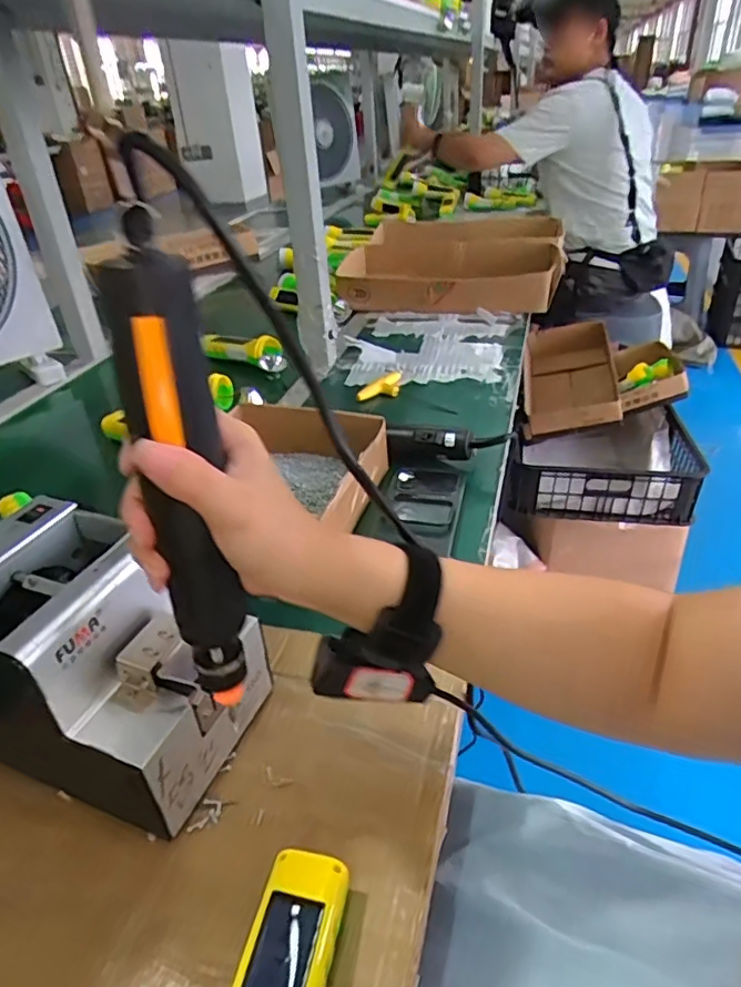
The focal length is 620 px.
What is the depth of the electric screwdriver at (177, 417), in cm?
29.5
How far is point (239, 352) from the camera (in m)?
1.016
